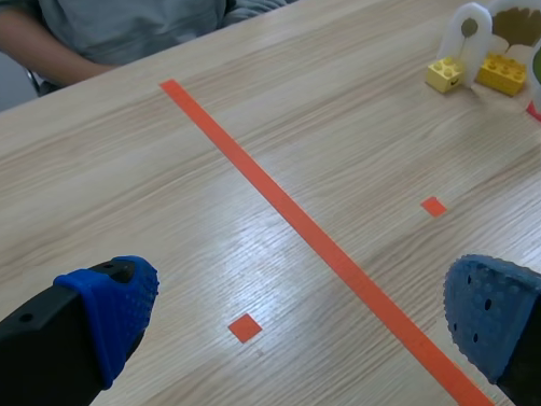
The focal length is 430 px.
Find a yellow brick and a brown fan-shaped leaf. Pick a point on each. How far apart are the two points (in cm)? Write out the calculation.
Yellow brick: pixel (502, 73), depth ≈ 46.8 cm
Brown fan-shaped leaf: pixel (516, 25), depth ≈ 44.5 cm
Difference across the image ≈ 4.2 cm
Depth difference = 46.8 - 44.5 = 2.3 cm
Distance = √(difference across the image² + depth difference²) = √(4.2² + 2.3²) = 4.8 cm
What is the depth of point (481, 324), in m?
0.103
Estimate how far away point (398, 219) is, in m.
0.390
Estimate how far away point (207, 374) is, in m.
0.315
